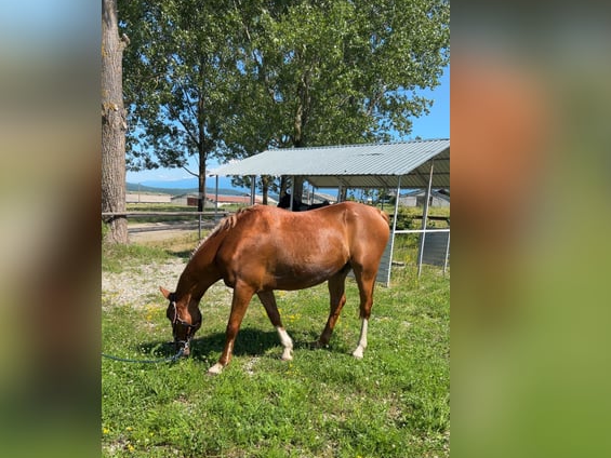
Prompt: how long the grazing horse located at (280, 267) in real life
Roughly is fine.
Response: 213 centimeters.

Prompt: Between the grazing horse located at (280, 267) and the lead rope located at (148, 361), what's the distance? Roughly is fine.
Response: 146 centimeters.

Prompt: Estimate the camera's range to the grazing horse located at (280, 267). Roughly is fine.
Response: 475 centimeters.

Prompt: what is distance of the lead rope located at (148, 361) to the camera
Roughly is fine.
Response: 461 centimeters.

